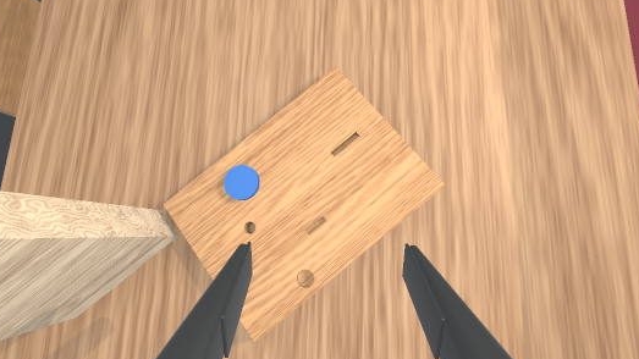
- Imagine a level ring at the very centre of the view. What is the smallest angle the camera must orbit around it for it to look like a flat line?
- 79°
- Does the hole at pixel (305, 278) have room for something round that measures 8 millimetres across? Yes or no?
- Yes
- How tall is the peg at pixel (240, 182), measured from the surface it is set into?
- 6 millimetres
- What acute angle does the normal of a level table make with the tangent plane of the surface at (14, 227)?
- 0°
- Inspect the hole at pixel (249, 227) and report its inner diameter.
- 11 millimetres
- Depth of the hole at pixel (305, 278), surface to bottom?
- 6 millimetres
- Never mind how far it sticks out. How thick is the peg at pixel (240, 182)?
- 32 millimetres
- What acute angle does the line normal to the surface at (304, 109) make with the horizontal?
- 90°
